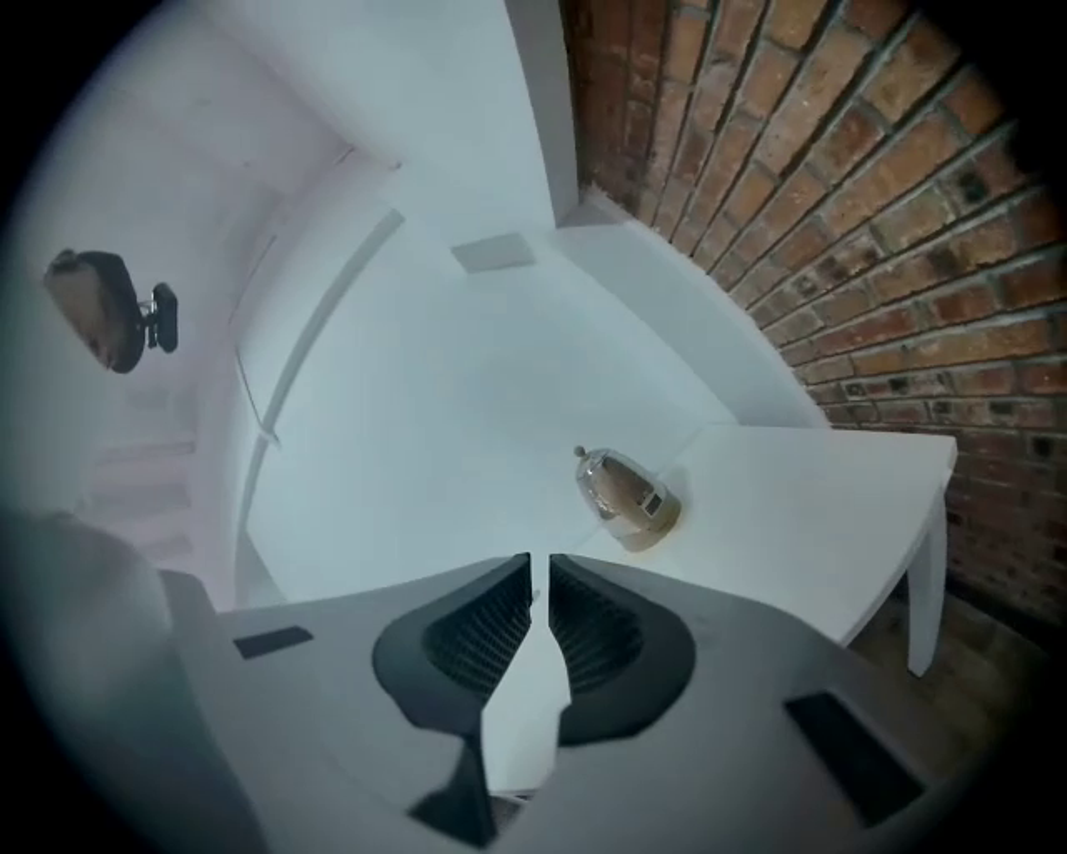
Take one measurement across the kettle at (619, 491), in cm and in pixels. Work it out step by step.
Real span ≈ 12.2 cm
Edges: (597, 514), (642, 469)
Apparent span = √((642 - 597)² + (514 - 469)²) = 64 px
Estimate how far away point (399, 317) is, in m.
0.800
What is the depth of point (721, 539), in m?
0.311
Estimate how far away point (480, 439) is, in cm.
75.8
